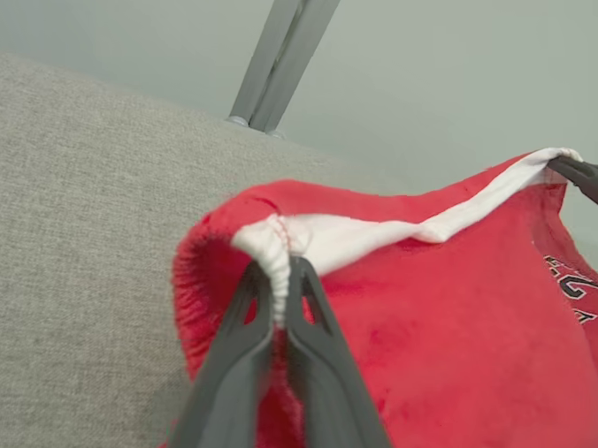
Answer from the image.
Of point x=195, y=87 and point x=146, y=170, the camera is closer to point x=146, y=170.
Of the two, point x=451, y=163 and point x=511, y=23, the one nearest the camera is point x=511, y=23.
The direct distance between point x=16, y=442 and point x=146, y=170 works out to 14.4 centimetres.
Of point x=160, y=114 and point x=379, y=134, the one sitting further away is point x=379, y=134.
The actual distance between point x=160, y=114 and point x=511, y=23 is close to 58.1 centimetres.
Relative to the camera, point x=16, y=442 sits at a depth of 10.7 centimetres.
